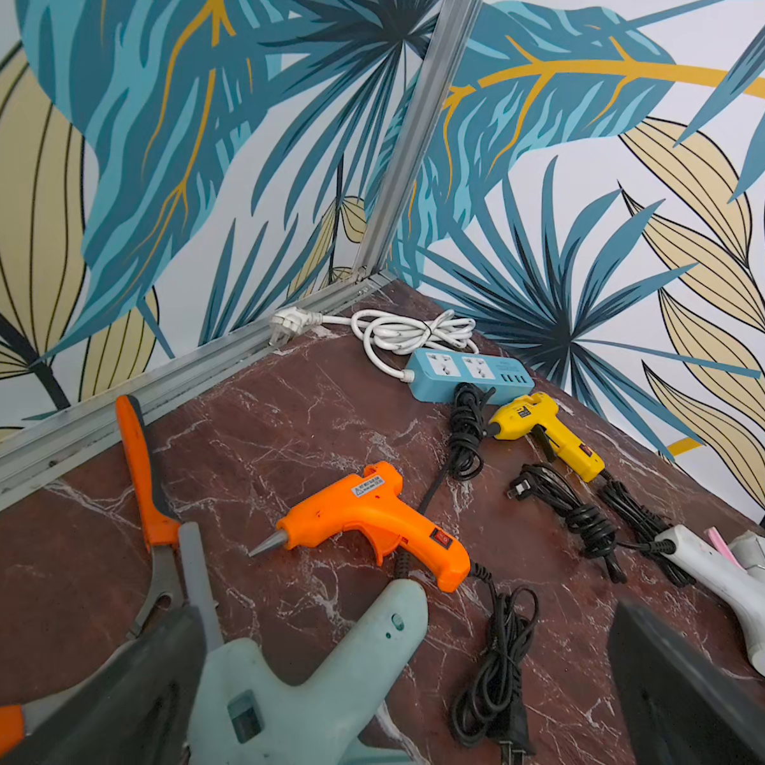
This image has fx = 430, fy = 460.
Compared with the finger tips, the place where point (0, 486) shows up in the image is higher.
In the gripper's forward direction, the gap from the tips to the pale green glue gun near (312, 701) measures 6.0 cm.
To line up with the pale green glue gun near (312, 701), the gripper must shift left.
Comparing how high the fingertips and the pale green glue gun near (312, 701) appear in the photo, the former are higher.
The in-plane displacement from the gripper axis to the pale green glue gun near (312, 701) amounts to 4.6 cm left and 14.1 cm down.
